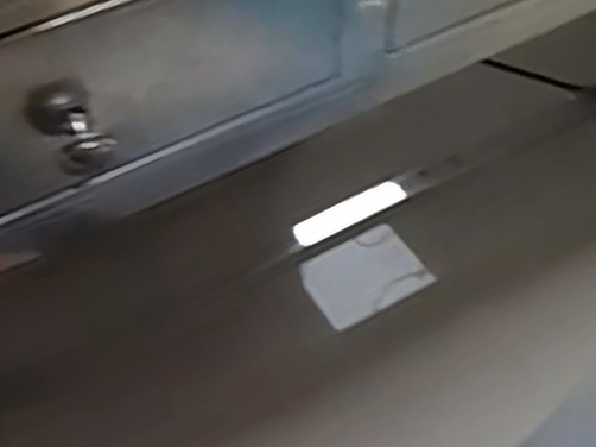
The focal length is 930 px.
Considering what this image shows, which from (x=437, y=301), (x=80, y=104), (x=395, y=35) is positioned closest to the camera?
(x=80, y=104)

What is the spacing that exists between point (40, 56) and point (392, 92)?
0.20 meters

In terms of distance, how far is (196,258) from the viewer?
1.11 metres

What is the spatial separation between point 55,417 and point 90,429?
46mm

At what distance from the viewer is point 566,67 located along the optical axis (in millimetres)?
1495

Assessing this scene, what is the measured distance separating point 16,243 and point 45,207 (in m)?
0.02

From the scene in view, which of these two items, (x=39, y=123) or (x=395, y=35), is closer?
(x=39, y=123)

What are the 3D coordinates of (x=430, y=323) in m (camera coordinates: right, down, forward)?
(0.172, 0.128, 1.214)

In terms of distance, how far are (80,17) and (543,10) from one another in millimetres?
269

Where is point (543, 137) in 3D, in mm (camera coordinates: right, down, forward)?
(310, -109, 1162)

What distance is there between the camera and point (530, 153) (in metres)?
1.17

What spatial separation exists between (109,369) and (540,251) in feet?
1.84

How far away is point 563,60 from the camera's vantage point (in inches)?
58.49

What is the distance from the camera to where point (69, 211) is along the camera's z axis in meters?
0.42

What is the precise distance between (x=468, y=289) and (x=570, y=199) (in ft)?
0.58

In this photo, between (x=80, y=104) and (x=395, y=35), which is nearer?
(x=80, y=104)

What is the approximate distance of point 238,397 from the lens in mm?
1158

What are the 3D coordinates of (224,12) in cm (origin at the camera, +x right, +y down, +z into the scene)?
(-3.1, -9.0, 39.0)

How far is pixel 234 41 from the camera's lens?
0.40 m

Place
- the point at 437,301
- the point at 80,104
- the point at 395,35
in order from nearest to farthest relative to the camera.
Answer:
the point at 80,104 → the point at 395,35 → the point at 437,301

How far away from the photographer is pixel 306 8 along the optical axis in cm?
40.8

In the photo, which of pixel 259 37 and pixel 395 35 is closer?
pixel 259 37

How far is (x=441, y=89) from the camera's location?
119.8cm
